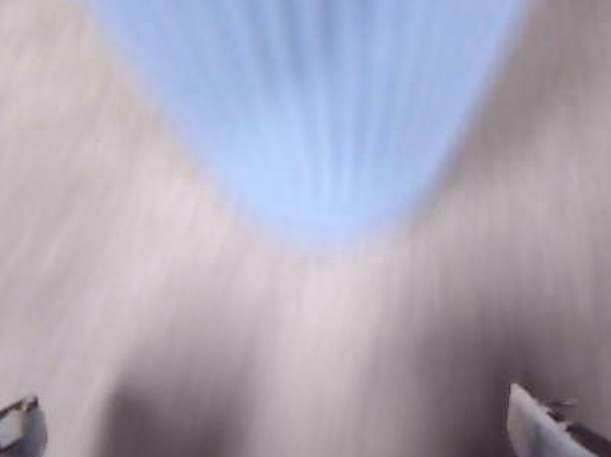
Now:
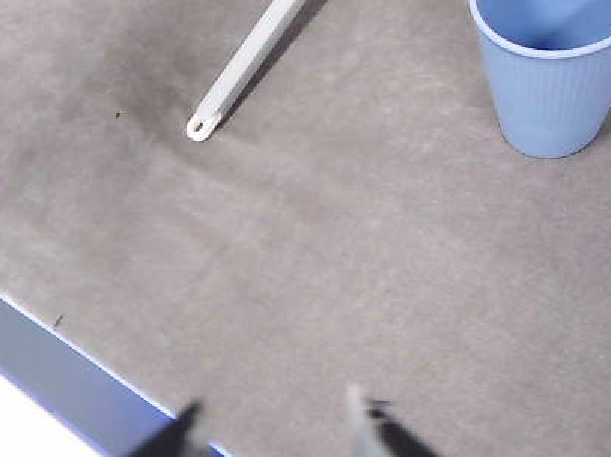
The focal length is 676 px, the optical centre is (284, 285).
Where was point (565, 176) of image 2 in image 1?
[396, 284]
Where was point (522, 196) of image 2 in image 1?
[308, 350]
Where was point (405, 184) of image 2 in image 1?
[12, 360]
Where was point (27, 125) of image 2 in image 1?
out of view
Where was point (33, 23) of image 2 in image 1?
out of view
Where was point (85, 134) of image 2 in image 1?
out of view
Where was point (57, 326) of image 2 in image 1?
out of view
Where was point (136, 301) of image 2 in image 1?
out of view
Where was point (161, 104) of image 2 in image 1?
out of view
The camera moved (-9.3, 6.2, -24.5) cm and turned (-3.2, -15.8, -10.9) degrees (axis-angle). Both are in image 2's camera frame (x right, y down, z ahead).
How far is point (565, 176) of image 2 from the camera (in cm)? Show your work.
Same point in image 1: (396, 284)
Lens distortion: small
Without the rotation = (396, 284) rotated by (3.2, 15.8, 10.9) degrees = (603, 286)
Disparity in y = 286 − 176 = 110 px
Pixels from centre = 286 − 285 = 1 px
Depth = (focal length × move down − pixels from centre × move ahead) / disparity = (676 × 6.2 − 1 × (-24.5)) / 110 = (4191.2 − (-24.5)) / 110 = 4215.7 / 110 = 38.3 cm
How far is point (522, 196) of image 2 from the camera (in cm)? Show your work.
Same point in image 1: (308, 350)
Lens distortion: small
Without the rotation = (308, 350) rotated by (3.2, 15.8, 10.9) degrees = (490, 336)
Disparity in y = 336 − 196 = 140 px
Pixels from centre = 336 − 285 = 51 px
Depth = (focal length × move down − pixels from centre × move ahead) / disparity = (676 × 6.2 − 51 × (-24.5)) / 140 = (4191.2 − (-1249.5)) / 140 = 5440.7 / 140 = 38.9 cm
